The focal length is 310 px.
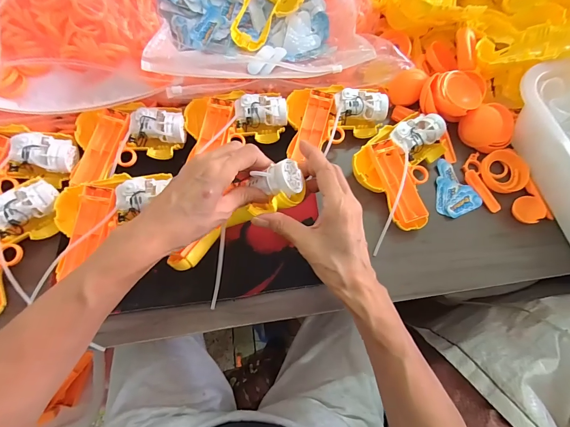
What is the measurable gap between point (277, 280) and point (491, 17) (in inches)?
19.69

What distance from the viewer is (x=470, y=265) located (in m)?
0.381

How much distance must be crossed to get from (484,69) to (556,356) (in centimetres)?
39.2

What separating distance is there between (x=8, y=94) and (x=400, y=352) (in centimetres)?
51.6

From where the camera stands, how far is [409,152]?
1.326ft

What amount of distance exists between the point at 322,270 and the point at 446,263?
196 mm

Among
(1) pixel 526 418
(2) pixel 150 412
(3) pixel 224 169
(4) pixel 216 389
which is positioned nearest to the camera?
(3) pixel 224 169

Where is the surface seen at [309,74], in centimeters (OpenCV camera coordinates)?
(3.3, -19.0, 42.3)

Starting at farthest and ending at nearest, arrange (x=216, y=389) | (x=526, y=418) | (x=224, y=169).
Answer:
(x=216, y=389)
(x=526, y=418)
(x=224, y=169)

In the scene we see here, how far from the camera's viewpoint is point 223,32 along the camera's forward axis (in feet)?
1.327

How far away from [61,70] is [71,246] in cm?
22.9

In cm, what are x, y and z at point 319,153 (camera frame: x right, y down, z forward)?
(3.3, -5.7, 29.4)

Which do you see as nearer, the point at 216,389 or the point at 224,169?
the point at 224,169

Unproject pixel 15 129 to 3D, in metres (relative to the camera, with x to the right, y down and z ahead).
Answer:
(-0.327, -0.103, 0.376)

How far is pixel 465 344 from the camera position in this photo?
41.7 centimetres

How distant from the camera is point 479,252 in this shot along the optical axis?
386 mm

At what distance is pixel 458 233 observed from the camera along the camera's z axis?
15.66 inches

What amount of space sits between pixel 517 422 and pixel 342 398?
197mm

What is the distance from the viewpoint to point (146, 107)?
1.349 feet

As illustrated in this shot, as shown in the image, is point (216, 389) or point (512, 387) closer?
point (512, 387)

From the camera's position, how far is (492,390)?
1.214ft

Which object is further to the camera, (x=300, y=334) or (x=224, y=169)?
(x=300, y=334)

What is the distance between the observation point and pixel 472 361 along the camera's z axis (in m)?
0.396
